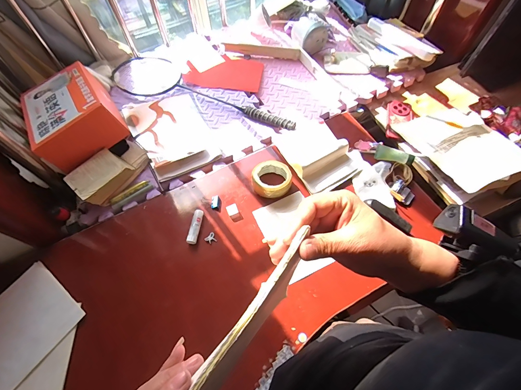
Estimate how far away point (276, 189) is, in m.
0.688
